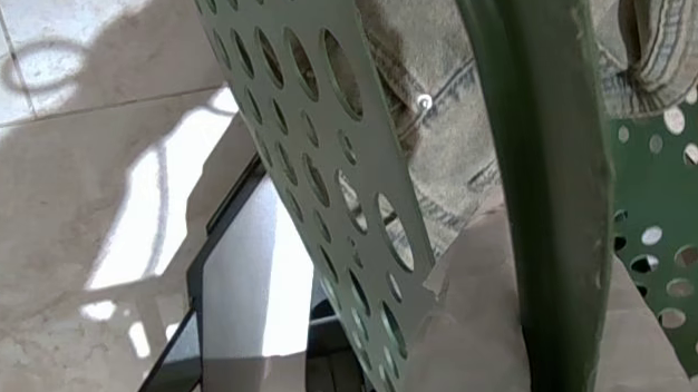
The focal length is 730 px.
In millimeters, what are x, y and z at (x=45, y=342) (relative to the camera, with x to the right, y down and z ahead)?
(-337, 167, 861)

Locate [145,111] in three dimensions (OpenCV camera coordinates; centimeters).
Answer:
(-20.9, -8.6, 81.6)

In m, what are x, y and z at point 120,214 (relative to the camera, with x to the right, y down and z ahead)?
(-0.244, 0.023, 0.838)

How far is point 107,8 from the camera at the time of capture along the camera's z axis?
0.786m

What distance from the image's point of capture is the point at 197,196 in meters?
0.843

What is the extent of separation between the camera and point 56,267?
2.765ft

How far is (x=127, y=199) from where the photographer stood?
0.836 metres

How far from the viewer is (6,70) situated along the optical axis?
0.786 m

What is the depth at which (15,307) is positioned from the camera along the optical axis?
847 mm

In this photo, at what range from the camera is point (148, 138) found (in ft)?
2.698

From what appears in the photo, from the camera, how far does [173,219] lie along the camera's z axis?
0.847 meters

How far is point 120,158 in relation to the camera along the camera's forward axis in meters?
0.824
